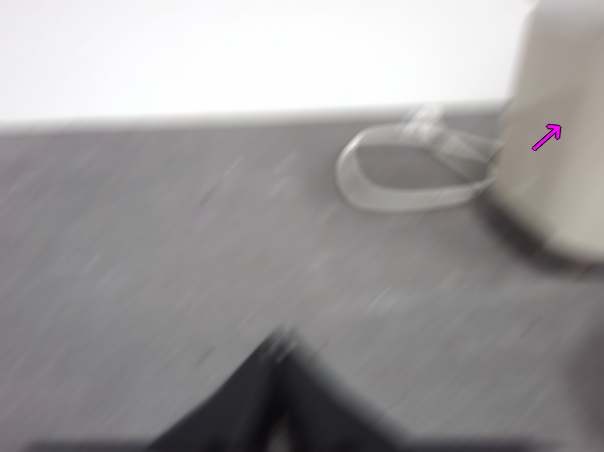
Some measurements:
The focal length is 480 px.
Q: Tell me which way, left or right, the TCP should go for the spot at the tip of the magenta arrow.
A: Right, I think.
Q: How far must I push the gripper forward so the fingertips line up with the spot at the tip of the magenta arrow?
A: Approximately 24.4 centimeters.
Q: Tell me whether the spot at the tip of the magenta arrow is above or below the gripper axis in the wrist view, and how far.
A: I'd say 3.6 centimeters up.
